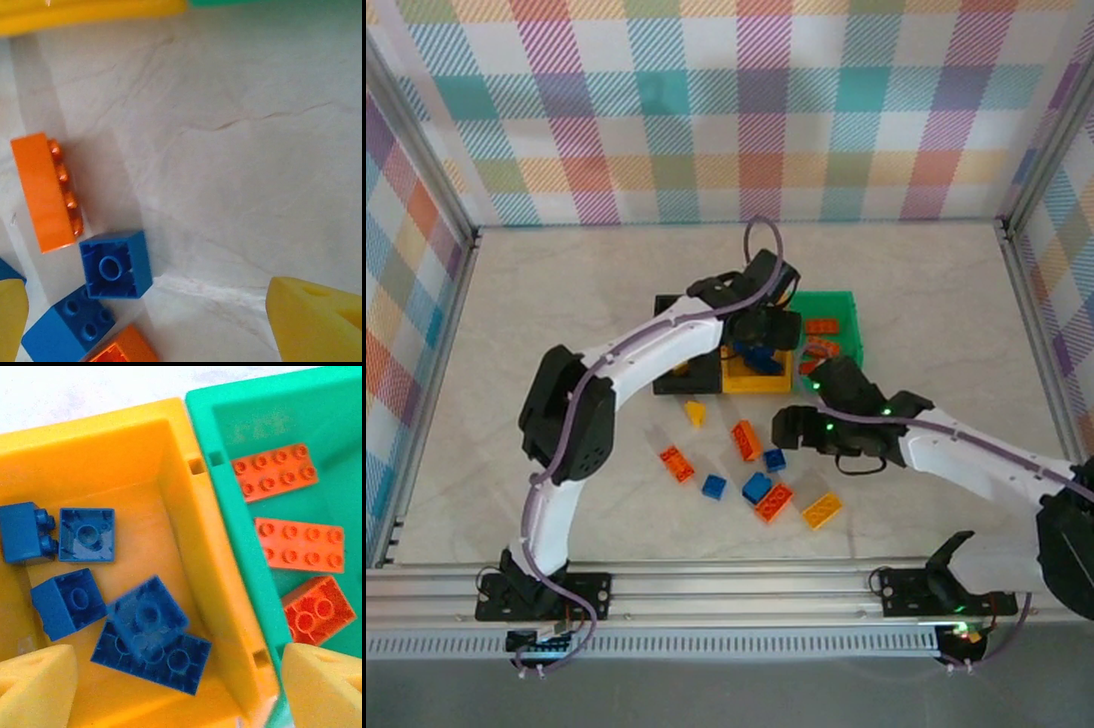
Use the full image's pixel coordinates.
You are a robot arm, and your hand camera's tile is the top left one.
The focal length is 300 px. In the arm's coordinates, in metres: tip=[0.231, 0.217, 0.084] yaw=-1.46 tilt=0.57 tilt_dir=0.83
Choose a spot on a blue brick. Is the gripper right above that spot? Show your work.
Blue brick: pixel (116, 264)
Going straight down, the gripper lands at: (198, 242)
Offset right in the image ≈ -0.042 m
Offset up in the image ≈ -0.013 m
Image right, in the arm's axes = (cos(yaw), sin(yaw)) = (cos(-1.46), sin(-1.46)) = (0.111, -0.994)
Image up, in the arm's axes = (-sin(yaw), cos(yaw)) = (0.994, 0.111)
Move = offset right × image right + offset up × image up = -0.042 × (0.111, -0.994) + (-0.013) × (0.994, 0.111) = (-0.018, 0.040) m
Target = tip + move = (0.231, 0.217) + (-0.018, 0.040) = (0.213, 0.257) m
Length of the move = √((-0.018)² + 0.040²) = 0.044 m
Lined up (within 0.02 m)? 0.044 ≥ 0.02, so no
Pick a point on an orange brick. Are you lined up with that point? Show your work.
Orange brick: pixel (44, 190)
Going straight down, the gripper lands at: (198, 242)
Offset right in the image ≈ -0.075 m
Offset up in the image ≈ 0.029 m
Image right, in the arm's axes = (cos(yaw), sin(yaw)) = (cos(-1.46), sin(-1.46)) = (0.111, -0.994)
Image up, in the arm's axes = (-sin(yaw), cos(yaw)) = (0.994, 0.111)
Move = offset right × image right + offset up × image up = -0.075 × (0.111, -0.994) + 0.029 × (0.994, 0.111) = (0.021, 0.078) m
Target = tip + move = (0.231, 0.217) + (0.021, 0.078) = (0.252, 0.295) m
Length of the move = √(0.021² + 0.078²) = 0.081 m
Lined up (within 0.02 m)? 0.081 ≥ 0.02, so no
